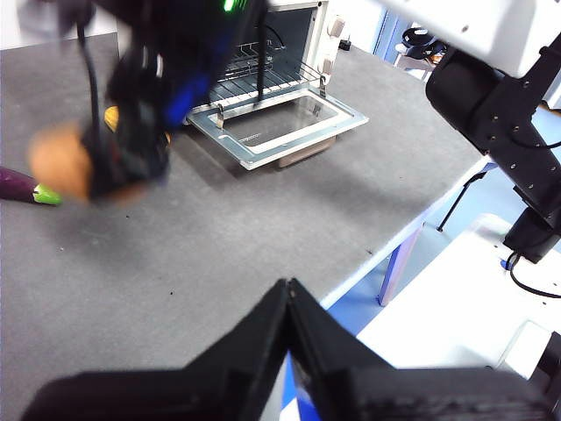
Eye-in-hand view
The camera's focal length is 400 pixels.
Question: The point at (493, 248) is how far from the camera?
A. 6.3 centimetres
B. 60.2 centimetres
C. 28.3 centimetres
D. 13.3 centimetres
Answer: B

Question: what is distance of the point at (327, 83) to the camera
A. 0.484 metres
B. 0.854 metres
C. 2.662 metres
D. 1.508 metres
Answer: B

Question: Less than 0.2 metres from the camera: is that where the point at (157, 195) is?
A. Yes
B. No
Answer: B

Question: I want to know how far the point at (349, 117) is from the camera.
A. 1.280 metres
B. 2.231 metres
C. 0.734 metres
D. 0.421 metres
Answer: C

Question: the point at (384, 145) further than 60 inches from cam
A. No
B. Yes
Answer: A

